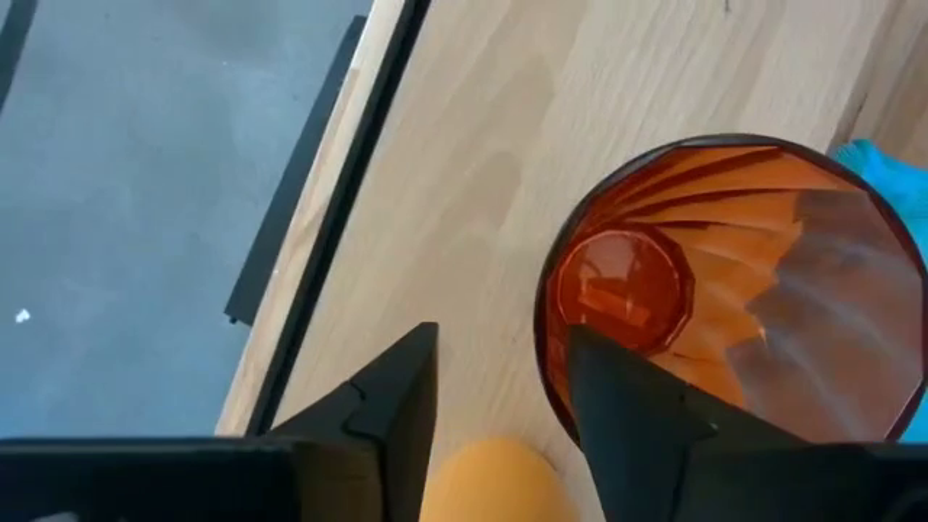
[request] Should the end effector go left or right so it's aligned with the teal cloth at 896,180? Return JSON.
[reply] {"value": "right"}
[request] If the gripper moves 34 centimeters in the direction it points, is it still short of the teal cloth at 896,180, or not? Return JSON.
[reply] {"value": false}
